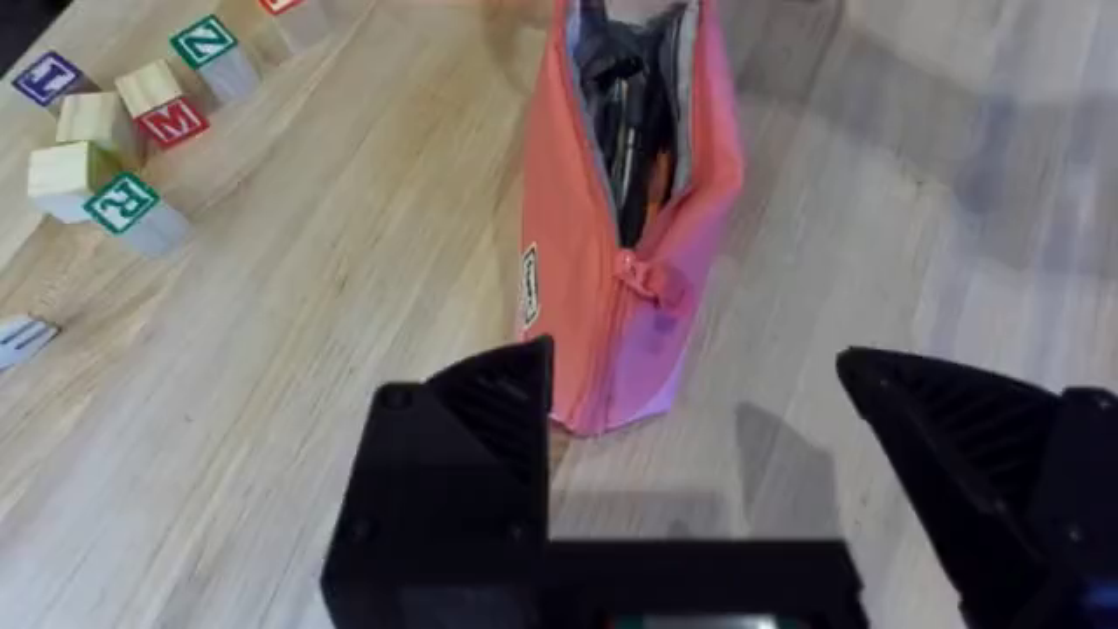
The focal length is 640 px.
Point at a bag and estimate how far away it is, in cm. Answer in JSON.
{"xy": [600, 311], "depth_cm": 24.9}
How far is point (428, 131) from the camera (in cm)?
37.9
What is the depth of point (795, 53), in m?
0.398
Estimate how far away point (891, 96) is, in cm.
38.7
